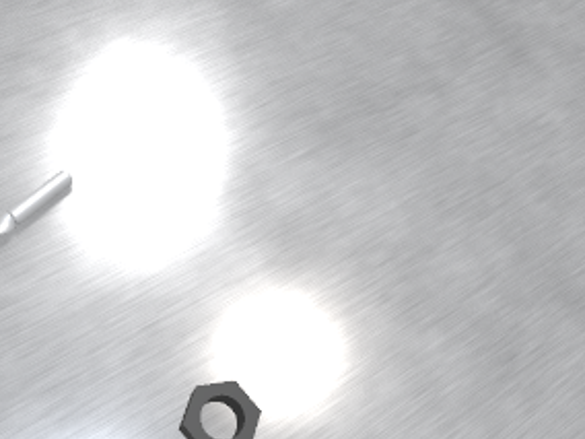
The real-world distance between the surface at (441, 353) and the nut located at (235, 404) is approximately five inches.
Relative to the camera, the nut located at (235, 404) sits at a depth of ten inches.
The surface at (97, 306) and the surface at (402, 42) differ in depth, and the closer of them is the surface at (97, 306).
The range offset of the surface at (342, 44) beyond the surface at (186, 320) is five inches.
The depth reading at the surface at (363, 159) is fourteen inches.
